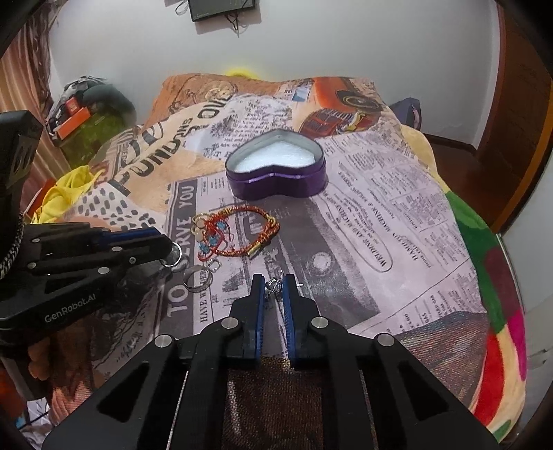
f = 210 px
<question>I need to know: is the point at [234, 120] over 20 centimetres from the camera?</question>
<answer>Yes.</answer>
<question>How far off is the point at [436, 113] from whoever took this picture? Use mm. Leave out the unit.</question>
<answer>1094</answer>
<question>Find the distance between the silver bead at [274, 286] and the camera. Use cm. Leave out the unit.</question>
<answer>13.4</answer>
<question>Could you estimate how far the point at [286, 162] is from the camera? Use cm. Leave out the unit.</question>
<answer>20.9</answer>
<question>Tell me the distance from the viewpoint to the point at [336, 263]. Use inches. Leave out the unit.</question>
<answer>5.4</answer>
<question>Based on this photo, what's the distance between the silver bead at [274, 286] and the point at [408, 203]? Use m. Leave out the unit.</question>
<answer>0.151</answer>
